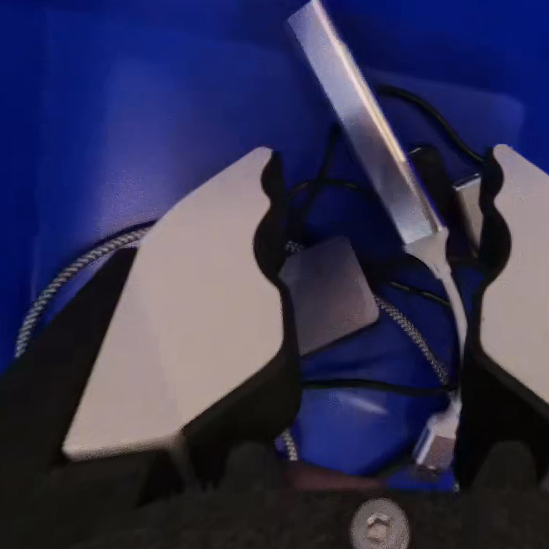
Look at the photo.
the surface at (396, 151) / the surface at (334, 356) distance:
0.084 meters.
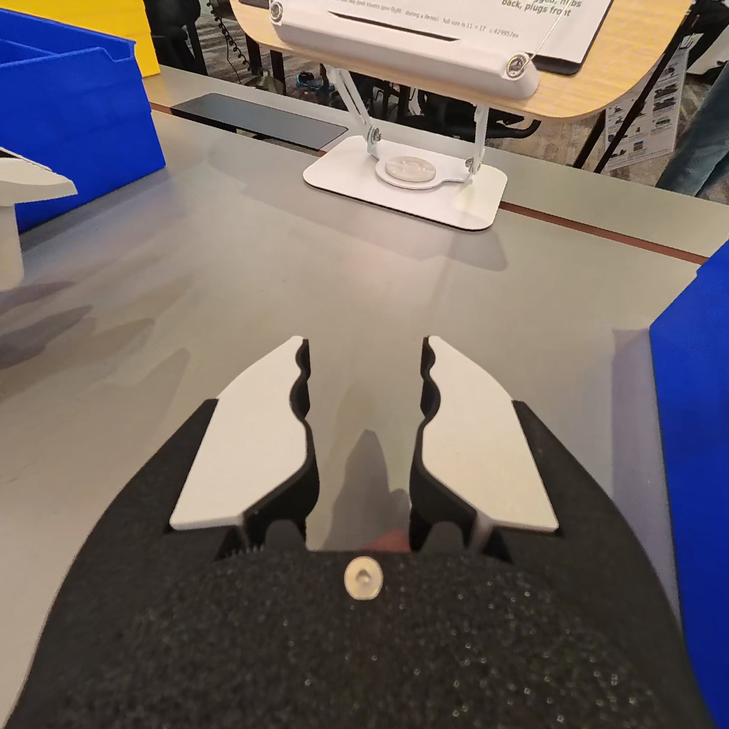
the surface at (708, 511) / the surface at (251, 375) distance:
0.215 meters.
